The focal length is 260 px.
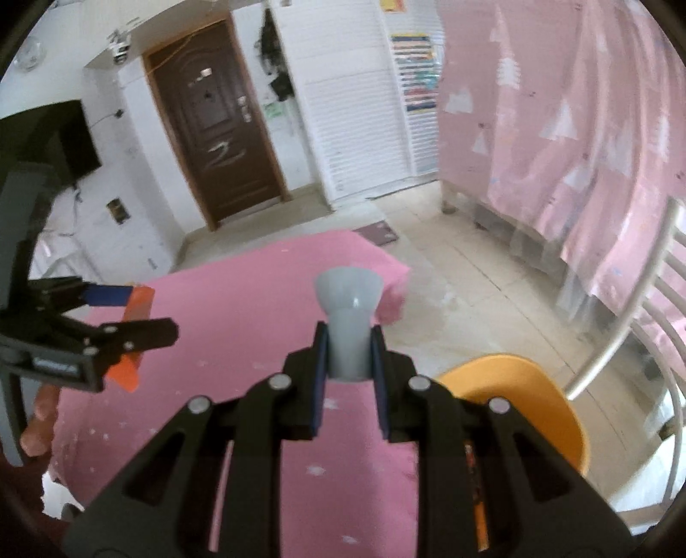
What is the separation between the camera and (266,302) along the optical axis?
10.64 inches

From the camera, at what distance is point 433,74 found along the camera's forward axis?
1.642m

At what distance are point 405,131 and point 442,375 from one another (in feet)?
6.613

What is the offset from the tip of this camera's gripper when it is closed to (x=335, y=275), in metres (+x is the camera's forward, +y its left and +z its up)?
(-0.008, 0.007, 0.035)

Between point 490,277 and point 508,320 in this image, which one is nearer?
point 508,320

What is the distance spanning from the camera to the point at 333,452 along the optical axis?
0.469 feet

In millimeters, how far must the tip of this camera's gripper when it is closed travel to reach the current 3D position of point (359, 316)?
23

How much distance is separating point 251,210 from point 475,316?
2253 millimetres

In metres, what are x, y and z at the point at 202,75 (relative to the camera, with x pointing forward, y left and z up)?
(1.596, 1.302, 1.747)

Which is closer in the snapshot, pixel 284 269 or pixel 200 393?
pixel 200 393

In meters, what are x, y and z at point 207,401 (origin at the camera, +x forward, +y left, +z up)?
(0.063, 0.041, -0.038)

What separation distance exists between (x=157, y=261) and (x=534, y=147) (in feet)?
8.321

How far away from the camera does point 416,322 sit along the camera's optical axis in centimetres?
109.9

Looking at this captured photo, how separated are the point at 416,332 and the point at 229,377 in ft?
3.153

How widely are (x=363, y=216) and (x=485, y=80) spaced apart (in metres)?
1.260

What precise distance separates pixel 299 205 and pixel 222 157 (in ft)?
2.970

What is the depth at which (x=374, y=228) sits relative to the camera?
1.735m

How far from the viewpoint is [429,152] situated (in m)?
2.017

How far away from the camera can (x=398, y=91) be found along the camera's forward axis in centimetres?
163.4

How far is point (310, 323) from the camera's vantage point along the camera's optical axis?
236 millimetres

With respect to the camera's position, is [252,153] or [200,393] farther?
[252,153]

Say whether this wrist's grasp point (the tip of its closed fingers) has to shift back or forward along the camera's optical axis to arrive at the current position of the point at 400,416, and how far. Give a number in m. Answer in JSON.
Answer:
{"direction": "back", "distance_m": 0.064}

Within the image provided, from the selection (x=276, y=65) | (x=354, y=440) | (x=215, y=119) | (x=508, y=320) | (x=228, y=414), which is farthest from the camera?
(x=215, y=119)

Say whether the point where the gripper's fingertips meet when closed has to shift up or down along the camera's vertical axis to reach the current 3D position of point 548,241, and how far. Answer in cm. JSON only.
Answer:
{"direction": "up", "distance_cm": 16.7}

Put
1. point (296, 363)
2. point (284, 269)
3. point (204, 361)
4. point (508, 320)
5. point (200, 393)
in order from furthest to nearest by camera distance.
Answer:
point (508, 320)
point (284, 269)
point (204, 361)
point (200, 393)
point (296, 363)

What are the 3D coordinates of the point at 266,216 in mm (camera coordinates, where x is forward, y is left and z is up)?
(2320, 750, 503)

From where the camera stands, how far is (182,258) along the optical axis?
2139 millimetres
